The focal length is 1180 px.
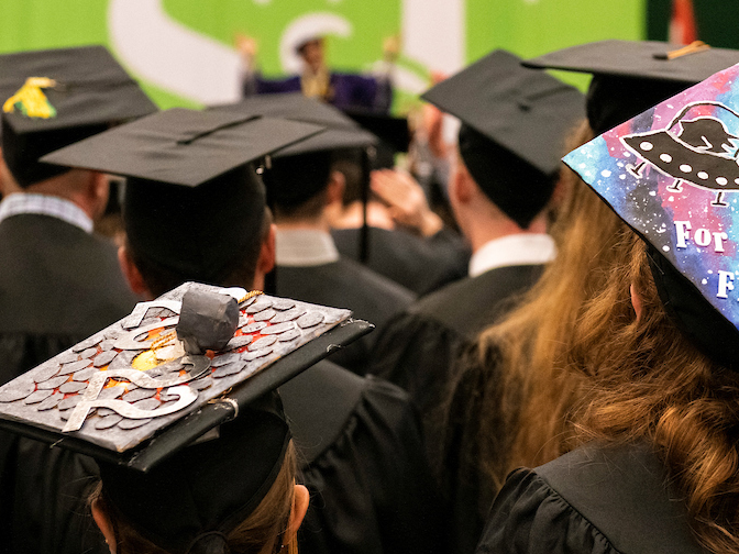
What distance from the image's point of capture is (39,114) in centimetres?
283

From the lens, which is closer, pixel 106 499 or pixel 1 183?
pixel 106 499

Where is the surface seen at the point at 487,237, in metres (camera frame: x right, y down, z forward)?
(0.29, -0.10, 2.91)

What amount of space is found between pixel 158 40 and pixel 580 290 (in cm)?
895

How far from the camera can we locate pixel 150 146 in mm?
2466

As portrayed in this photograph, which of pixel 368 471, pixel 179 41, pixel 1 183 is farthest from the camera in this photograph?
pixel 179 41

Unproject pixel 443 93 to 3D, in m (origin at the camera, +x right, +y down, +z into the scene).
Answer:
(0.19, -0.47, 3.04)

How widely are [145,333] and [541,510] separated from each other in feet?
1.76

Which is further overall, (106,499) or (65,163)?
(65,163)

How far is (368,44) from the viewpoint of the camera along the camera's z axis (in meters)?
10.5

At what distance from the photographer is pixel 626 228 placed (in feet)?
6.07

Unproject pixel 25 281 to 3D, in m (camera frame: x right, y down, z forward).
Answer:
(-0.80, 0.01, 2.71)

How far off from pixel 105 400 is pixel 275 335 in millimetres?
226

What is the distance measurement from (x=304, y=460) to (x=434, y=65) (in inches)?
342

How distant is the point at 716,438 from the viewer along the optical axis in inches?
56.9

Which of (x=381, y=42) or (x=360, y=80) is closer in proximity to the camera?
(x=360, y=80)

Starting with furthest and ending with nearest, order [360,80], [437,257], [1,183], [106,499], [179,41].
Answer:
[179,41], [360,80], [437,257], [1,183], [106,499]

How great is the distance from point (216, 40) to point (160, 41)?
0.50 metres

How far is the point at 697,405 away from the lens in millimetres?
1463

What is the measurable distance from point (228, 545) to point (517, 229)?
1.65 metres

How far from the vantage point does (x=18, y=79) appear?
2.99 meters

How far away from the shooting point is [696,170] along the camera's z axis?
148cm

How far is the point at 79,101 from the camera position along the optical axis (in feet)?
9.90
